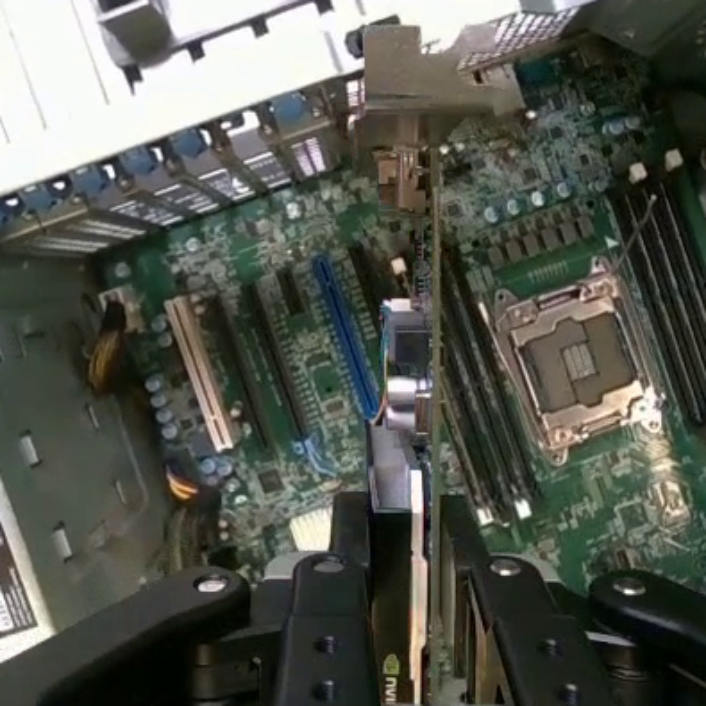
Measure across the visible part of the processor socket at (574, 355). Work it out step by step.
Actual size ≈ 7.9 cm
Edges: (554, 294), (600, 432)
Apparent size = sqrt((600 - 554)^2 + (432 - 294)^2) = 145 px
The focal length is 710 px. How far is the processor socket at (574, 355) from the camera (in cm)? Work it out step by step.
Depth = focal length * actual size / apparent size = 710 * 7.9 / 145 = 38.7 cm
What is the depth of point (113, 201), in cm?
28.5
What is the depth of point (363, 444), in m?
0.389
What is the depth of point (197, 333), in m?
0.380
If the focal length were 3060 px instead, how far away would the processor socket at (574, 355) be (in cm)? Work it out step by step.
Depth = focal length * actual size / apparent size = 3060 * 7.9 / 145 = 166.7 cm
